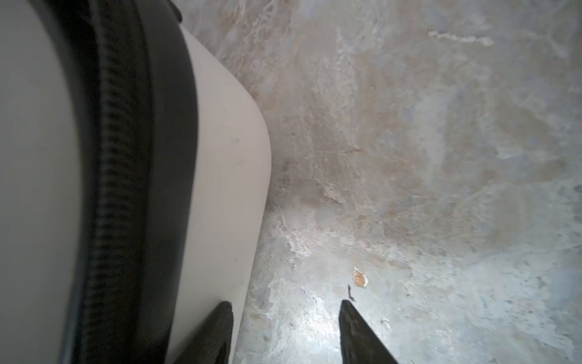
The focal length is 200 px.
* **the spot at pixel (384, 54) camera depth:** 0.11 metres
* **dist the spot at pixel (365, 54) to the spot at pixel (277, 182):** 0.09 metres
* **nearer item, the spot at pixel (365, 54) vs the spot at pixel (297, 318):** the spot at pixel (365, 54)
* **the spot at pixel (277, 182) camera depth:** 0.14 metres
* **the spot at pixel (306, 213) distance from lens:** 0.14 metres
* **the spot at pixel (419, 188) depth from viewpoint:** 0.11 metres
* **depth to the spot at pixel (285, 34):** 0.13 metres
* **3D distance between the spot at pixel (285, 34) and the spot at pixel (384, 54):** 0.06 metres
